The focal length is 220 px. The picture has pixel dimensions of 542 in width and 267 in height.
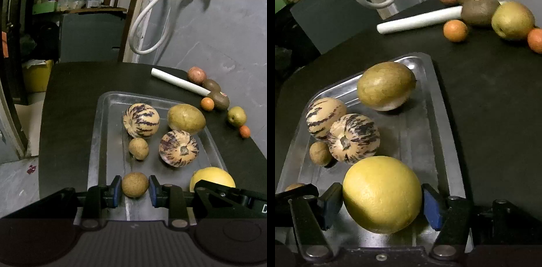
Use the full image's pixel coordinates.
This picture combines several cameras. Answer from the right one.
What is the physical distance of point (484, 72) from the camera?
236 millimetres

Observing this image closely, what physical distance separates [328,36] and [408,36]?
837 mm

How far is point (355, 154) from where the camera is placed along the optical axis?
0.611 feet

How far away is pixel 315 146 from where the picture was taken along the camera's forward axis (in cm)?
22.6

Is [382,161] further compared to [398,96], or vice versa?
[398,96]

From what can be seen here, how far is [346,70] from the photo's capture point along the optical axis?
36.5cm

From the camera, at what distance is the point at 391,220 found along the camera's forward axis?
11.9cm

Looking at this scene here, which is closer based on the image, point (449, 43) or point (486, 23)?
point (486, 23)

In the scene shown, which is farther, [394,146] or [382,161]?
[394,146]

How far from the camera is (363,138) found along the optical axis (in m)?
0.19

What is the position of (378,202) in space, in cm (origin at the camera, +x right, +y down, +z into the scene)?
(-1.7, 3.9, 11.8)

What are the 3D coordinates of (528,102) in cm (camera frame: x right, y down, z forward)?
(11.8, -3.0, 19.0)

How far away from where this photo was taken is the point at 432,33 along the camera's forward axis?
1.094 ft

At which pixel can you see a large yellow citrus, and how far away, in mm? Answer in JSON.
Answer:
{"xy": [383, 194], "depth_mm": 119}

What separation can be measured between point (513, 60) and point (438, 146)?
0.14 metres

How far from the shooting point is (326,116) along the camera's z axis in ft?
0.74

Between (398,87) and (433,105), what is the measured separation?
0.126 feet

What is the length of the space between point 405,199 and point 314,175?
15.8cm
